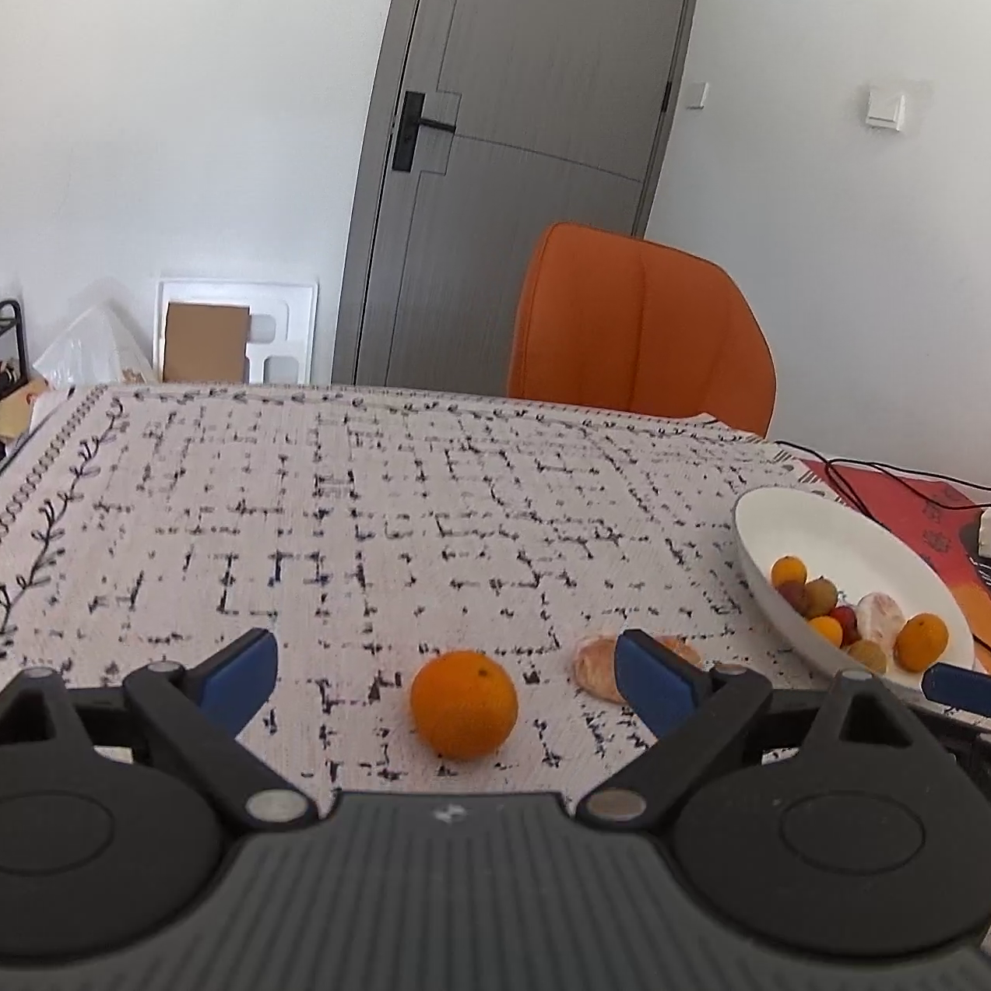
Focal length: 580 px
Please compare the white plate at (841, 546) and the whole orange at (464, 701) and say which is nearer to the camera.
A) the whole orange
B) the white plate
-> A
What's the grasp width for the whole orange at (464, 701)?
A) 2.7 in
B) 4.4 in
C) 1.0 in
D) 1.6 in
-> D
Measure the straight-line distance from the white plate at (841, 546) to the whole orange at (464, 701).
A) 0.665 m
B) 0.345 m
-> B
